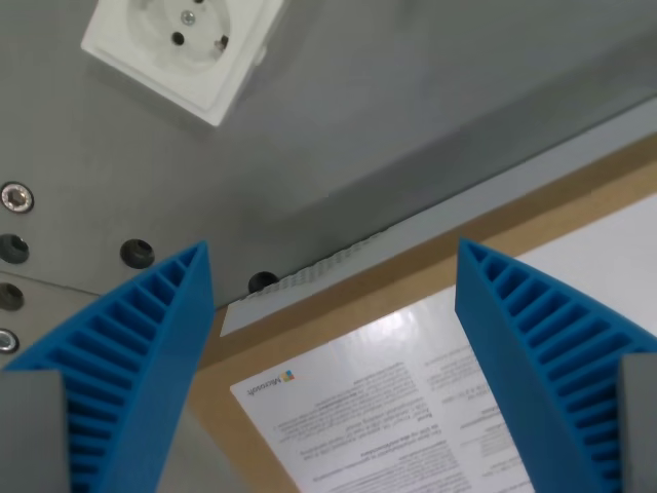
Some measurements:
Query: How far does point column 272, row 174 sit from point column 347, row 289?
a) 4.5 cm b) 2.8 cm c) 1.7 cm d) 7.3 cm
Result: d) 7.3 cm
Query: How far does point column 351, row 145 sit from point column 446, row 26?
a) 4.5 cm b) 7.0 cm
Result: b) 7.0 cm
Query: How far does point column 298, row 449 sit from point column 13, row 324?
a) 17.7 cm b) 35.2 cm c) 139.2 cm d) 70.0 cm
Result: a) 17.7 cm
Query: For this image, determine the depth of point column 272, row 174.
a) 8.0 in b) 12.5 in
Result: b) 12.5 in
